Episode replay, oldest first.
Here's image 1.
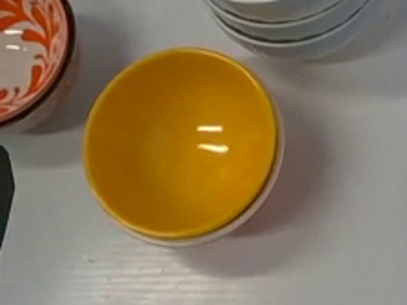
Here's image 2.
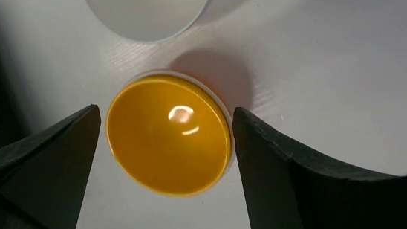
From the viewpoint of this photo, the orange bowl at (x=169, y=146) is 29.0 cm away.
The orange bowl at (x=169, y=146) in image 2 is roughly 11.1 cm across.
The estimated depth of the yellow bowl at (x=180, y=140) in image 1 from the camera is 43.7 cm.
